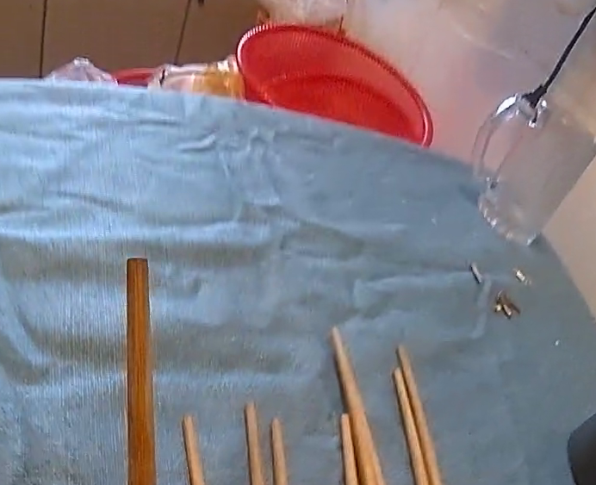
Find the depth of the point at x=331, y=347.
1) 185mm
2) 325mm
2
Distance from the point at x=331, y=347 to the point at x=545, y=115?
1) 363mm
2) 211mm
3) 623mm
1
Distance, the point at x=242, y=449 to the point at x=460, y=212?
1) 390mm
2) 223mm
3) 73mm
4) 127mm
1
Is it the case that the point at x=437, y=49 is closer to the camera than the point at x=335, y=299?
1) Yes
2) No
2
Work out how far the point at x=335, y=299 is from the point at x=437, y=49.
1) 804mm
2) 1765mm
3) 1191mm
1
